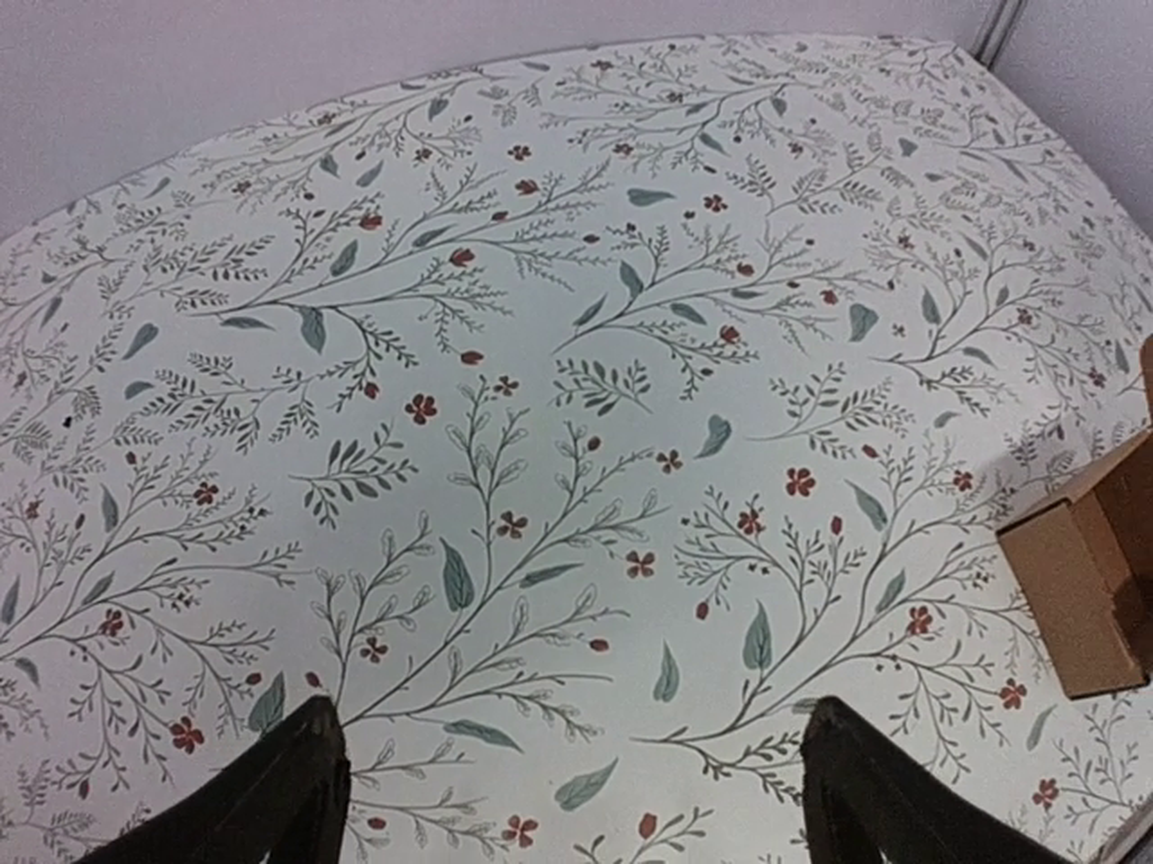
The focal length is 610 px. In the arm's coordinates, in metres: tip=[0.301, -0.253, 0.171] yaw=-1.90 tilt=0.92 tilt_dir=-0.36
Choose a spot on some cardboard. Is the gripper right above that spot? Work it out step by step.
Cardboard: pixel (1078, 553)
Where the gripper would land: (558, 730)
Gap right in the picture ≈ 0.249 m
Gap up in the picture ≈ 0.051 m
Picture right, in the arm's axes = (cos(yaw), sin(yaw)) = (cos(-1.90), sin(-1.90)) = (-0.323, -0.946)
Picture up, in the arm's axes = (-sin(yaw), cos(yaw)) = (0.946, -0.323)
Move = gap right × picture right + gap up × picture up = 0.249 × (-0.323, -0.946) + 0.051 × (0.946, -0.323) = (-0.032, -0.252) m
Target = tip + move = (0.301, -0.253) + (-0.032, -0.252) = (0.269, -0.505) m
Distance to move = √((-0.032)² + (-0.252)²) = 0.254 m
Lined up (within 0.02 m)? 0.254 ≥ 0.02, so no
